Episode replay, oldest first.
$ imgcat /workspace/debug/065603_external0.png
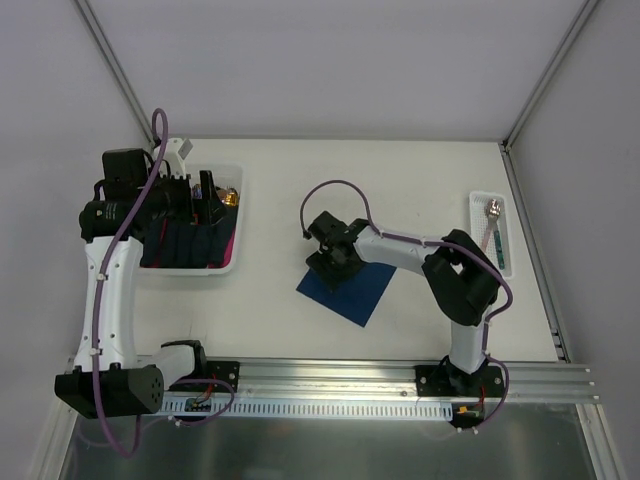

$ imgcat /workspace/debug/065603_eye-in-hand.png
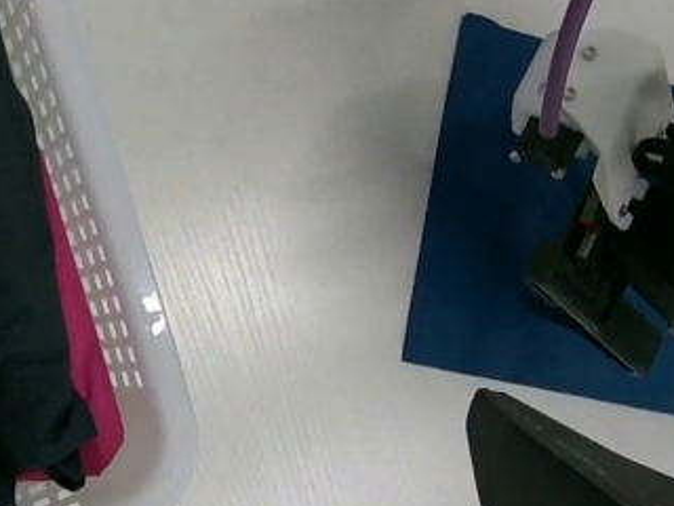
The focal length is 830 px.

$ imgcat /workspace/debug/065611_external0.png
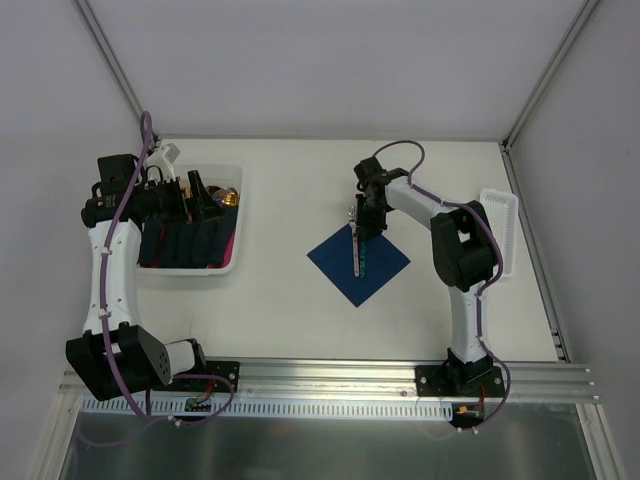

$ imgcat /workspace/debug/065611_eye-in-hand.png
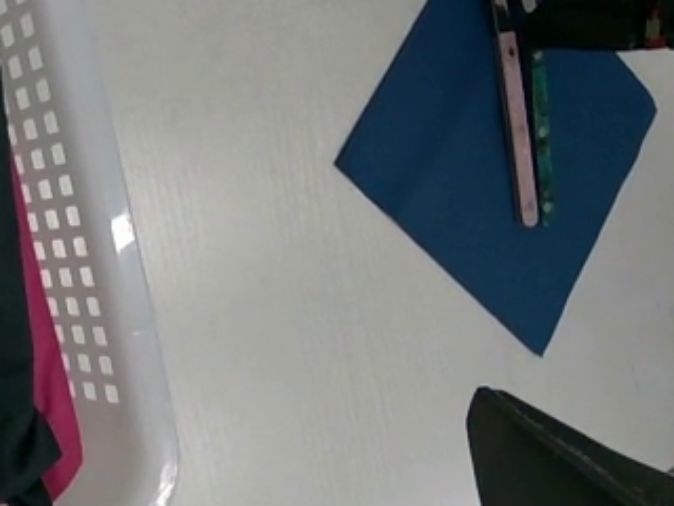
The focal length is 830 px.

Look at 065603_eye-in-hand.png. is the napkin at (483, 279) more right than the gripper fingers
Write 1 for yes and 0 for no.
1
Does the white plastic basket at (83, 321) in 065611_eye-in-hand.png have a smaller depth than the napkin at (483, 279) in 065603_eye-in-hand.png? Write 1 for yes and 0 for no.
1
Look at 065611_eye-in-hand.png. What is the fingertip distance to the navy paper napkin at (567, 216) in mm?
440
